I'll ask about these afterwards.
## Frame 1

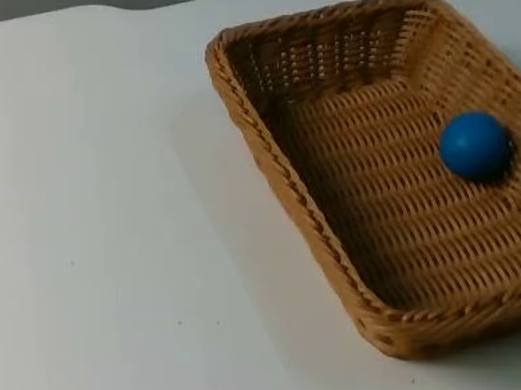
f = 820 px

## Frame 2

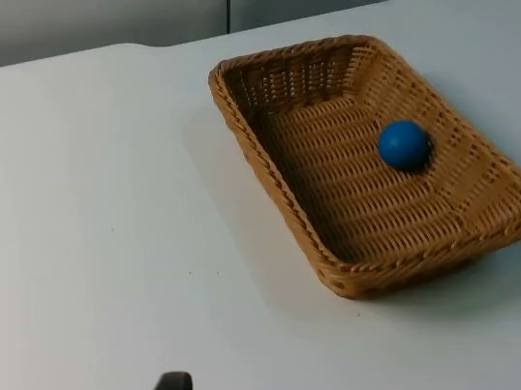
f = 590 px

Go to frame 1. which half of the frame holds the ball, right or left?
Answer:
right
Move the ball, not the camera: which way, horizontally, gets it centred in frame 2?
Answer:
left
